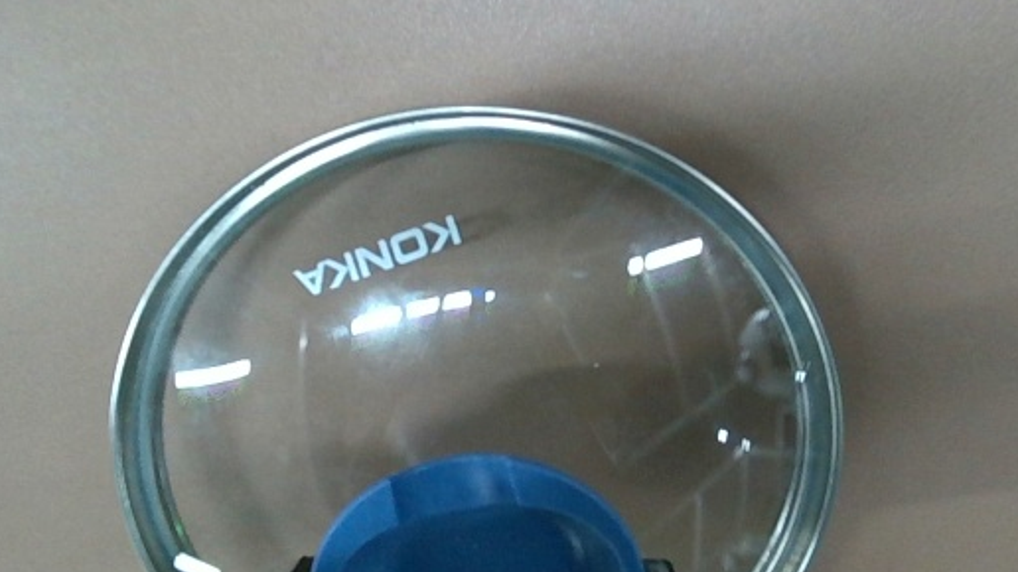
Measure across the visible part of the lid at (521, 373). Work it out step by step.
Physical span ≈ 16.8 cm
Edge pixels: (119, 368), (835, 378)
Span in pixels = √((835 - 119)² + (378 - 368)²) = 716 px
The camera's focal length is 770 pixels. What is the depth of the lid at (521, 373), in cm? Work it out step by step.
Distance = focal length × physical span / span in pixels = 770 × 16.8 / 716 = 18.1 cm
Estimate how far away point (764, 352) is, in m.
0.177
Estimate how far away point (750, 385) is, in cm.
18.0
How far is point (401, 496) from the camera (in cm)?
13.3
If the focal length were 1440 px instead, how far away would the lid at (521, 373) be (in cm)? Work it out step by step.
Distance = focal length × physical span / span in pixels = 1440 × 16.8 / 716 = 33.8 cm
